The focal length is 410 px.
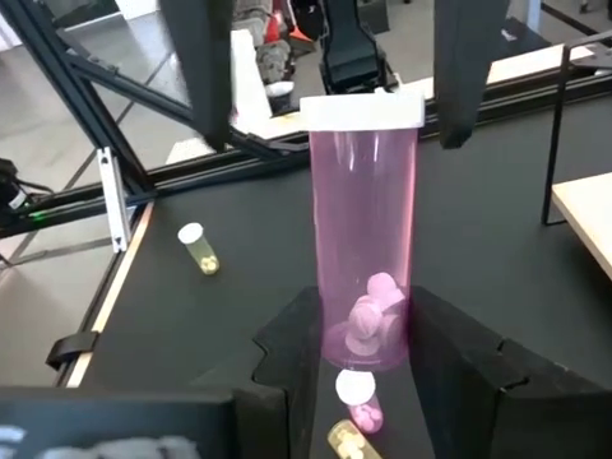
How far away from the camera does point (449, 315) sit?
0.084 m

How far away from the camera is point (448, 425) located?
75 mm

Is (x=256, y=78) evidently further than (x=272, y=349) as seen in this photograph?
Yes

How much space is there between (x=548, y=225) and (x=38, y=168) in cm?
337.7

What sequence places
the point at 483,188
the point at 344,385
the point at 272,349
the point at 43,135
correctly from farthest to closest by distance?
the point at 43,135 → the point at 483,188 → the point at 344,385 → the point at 272,349

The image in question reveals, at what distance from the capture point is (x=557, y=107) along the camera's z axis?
336mm

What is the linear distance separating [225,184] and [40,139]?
11.497 ft

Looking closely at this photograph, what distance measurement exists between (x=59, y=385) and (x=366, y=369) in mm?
447

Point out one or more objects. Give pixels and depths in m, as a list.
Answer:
- pink medicine bottle (364,218): 0.091 m

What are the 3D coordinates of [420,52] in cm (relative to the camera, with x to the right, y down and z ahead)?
(79.5, -122.7, 283.2)

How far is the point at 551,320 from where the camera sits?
1.106ft

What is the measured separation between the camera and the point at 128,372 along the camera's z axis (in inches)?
16.66

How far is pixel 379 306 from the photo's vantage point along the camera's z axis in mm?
96

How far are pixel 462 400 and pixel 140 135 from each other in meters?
3.098

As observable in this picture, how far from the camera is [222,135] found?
9.4cm

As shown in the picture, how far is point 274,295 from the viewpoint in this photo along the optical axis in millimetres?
446

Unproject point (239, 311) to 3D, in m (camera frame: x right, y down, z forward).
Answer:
(-0.071, 0.088, 0.443)

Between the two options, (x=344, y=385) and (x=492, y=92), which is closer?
(x=344, y=385)
